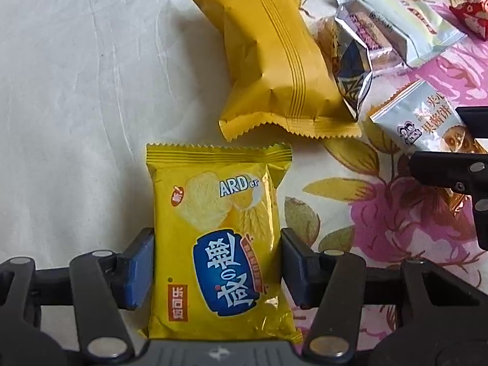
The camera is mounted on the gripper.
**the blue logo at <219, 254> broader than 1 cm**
yes

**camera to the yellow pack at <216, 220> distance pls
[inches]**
5.6

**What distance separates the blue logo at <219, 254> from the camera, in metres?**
0.137

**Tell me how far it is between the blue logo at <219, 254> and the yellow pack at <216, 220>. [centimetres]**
1.3

